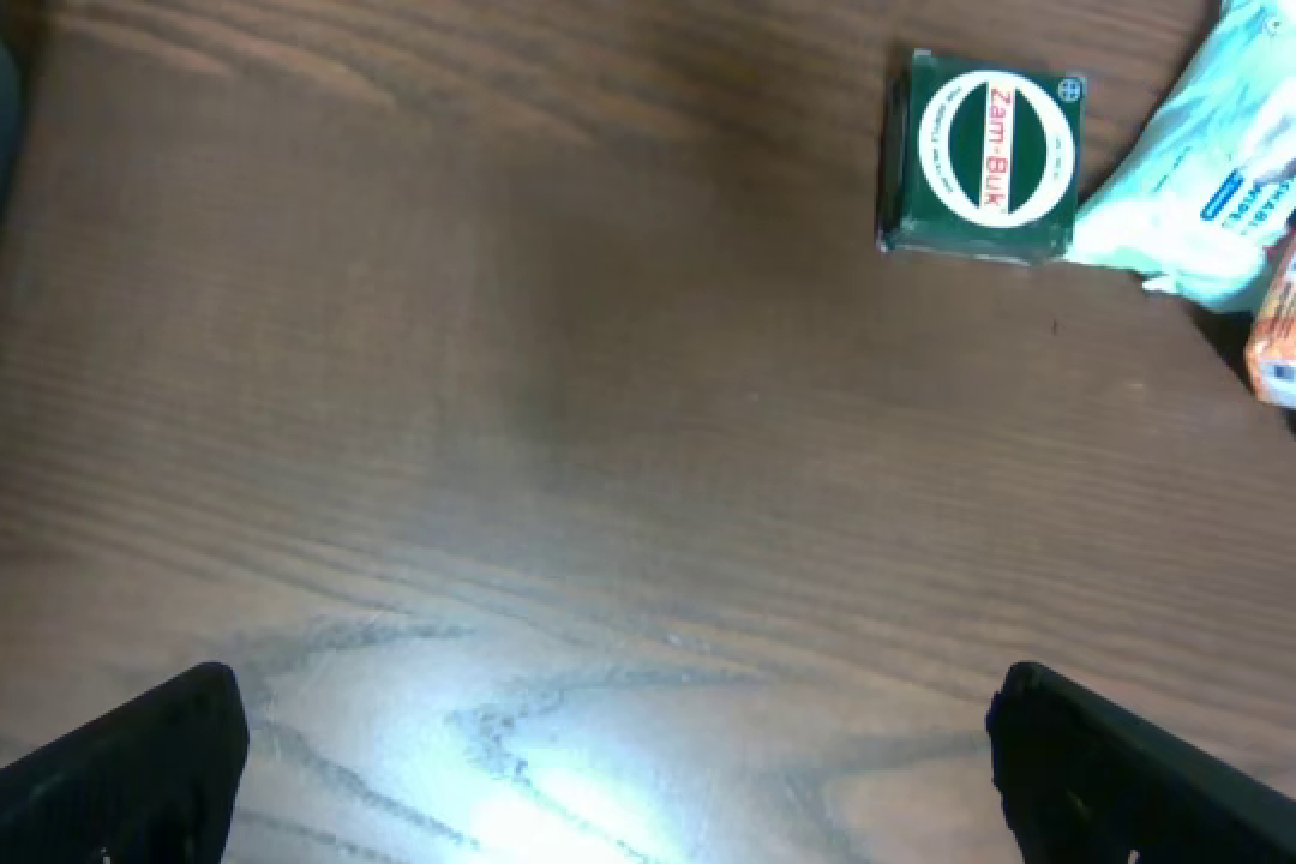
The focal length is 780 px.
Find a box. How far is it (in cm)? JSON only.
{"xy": [980, 145], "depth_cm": 26.2}
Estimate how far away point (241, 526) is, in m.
0.275
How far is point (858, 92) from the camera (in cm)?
29.2
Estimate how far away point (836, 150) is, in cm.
29.0
